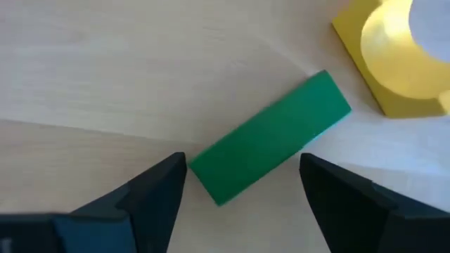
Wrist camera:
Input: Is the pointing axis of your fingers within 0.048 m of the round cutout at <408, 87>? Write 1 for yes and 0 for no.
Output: 0
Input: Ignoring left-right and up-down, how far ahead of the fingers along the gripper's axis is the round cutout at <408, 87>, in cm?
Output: About 0.5 cm
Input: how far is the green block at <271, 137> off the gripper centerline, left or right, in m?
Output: Right by 0.011 m
